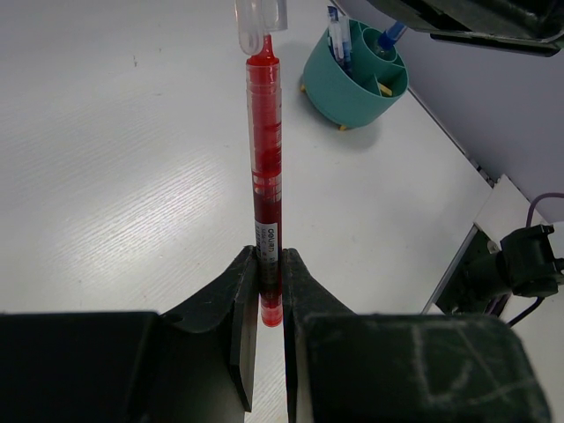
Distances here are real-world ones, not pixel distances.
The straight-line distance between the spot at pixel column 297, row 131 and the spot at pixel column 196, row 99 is 15.1 cm.
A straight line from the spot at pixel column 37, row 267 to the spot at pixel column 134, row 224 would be 9.2 cm long.
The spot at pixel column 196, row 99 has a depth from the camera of 45.7 cm.
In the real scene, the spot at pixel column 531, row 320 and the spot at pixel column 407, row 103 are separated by 44.9 cm, point to point.
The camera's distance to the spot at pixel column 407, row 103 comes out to 67.6 cm.
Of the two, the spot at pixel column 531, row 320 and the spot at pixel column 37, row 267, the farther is the spot at pixel column 531, row 320.
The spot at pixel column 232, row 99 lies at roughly 48.4 cm from the camera.
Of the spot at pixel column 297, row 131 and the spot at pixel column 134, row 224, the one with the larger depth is the spot at pixel column 297, row 131.
